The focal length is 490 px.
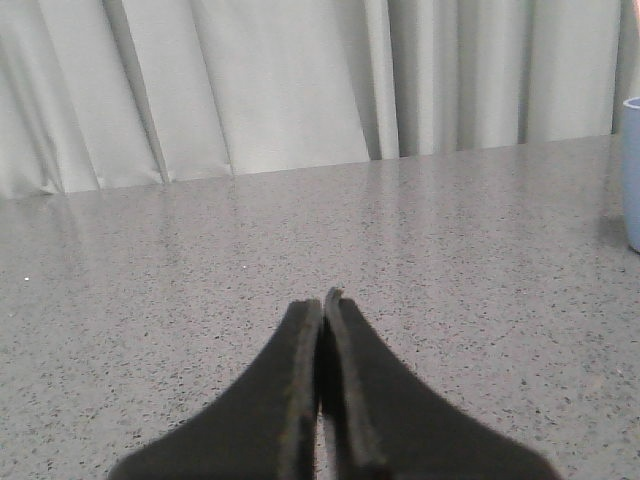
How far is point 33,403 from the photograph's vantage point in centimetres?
26.0

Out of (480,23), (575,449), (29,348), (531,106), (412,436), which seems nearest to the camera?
(412,436)

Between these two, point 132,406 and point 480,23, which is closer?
point 132,406

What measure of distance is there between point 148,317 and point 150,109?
39.0 centimetres

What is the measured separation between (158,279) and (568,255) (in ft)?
1.024

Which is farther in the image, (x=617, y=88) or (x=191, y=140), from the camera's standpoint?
(x=617, y=88)

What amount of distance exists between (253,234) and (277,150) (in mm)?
246

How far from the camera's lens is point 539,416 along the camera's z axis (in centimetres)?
21.8

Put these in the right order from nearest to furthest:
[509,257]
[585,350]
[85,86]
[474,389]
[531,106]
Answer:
[474,389] → [585,350] → [509,257] → [85,86] → [531,106]

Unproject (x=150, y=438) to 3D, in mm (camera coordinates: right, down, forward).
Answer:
(-78, 102, 228)

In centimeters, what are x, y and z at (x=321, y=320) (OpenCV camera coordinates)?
(0.0, 2.3, 11.1)

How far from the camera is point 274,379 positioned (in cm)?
7.9

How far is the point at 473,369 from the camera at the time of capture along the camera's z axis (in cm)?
25.2

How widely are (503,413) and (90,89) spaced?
60.7 centimetres

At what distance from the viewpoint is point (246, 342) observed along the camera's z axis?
0.965ft

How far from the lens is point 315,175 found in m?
0.647

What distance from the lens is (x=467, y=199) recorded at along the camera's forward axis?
1.649 feet

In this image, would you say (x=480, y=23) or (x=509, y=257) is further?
(x=480, y=23)

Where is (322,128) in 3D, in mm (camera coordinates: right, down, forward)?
(2, -123, 675)

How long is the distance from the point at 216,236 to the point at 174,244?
0.039 metres

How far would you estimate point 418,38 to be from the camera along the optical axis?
2.196 feet

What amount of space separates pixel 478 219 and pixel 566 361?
8.20 inches

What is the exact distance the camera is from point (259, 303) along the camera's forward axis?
337 millimetres
